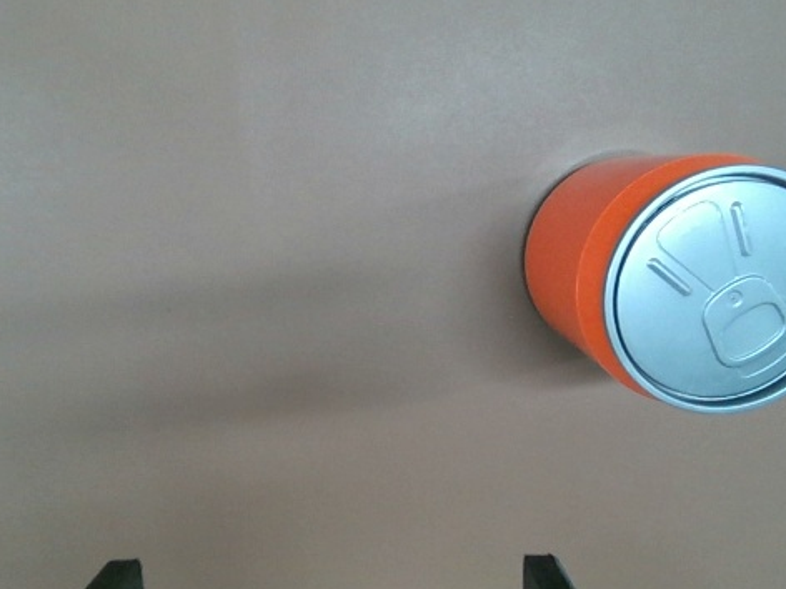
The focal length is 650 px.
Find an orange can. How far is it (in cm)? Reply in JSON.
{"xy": [700, 272], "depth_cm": 41.9}
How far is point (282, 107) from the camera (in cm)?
58.1
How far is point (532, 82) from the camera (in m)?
0.57
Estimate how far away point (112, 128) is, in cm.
58.6
